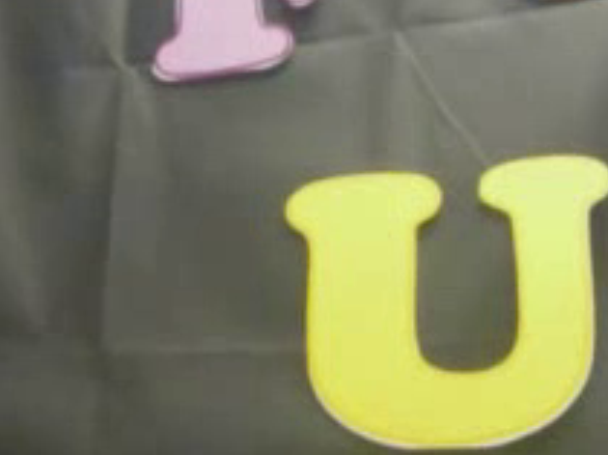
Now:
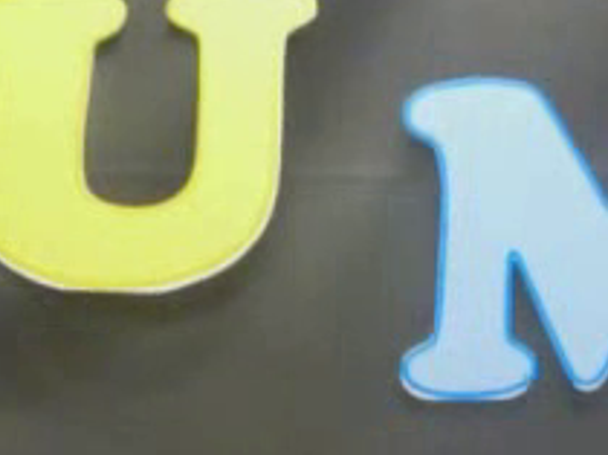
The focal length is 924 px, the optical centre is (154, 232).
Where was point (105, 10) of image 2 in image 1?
[422, 194]
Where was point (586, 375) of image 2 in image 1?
out of view
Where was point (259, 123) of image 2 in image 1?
[572, 291]
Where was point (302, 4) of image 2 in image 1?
[600, 179]
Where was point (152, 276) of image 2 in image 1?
[486, 433]
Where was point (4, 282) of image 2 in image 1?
[348, 444]
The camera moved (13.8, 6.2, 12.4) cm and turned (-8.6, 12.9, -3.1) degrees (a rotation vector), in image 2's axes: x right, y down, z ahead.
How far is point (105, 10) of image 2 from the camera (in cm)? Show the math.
In image 1: (422, 194)
Lens distortion: too large to triangulate
Depth ≈ 98.7 cm
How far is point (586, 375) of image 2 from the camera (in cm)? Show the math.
In image 1: out of view, so can't triangulate
Depth ≈ 82.3 cm
